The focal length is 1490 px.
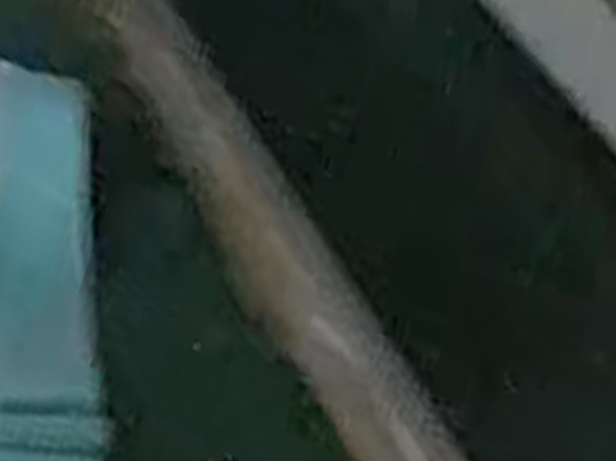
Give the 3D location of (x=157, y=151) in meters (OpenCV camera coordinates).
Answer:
(-0.096, -0.050, 0.941)

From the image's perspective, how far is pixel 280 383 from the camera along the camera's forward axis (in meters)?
0.867

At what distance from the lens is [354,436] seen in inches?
31.65

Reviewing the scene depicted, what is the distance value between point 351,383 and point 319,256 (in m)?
0.080

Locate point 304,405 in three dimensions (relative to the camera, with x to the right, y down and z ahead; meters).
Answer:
(-0.002, 0.099, 0.842)

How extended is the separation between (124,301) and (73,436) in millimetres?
258

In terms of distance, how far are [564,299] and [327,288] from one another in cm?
13.2

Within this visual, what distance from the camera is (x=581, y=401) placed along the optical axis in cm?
84.8

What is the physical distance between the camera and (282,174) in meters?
0.885

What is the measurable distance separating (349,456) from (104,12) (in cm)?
33.4

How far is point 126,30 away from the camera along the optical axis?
93.1 cm

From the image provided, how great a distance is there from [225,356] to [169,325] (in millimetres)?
64

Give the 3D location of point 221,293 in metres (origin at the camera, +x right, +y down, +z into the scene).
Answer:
(-0.054, 0.040, 0.925)

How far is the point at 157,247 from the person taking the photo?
3.153 feet

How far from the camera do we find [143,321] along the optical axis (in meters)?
0.967

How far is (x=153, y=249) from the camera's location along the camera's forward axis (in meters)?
0.962

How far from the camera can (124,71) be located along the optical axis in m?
0.945
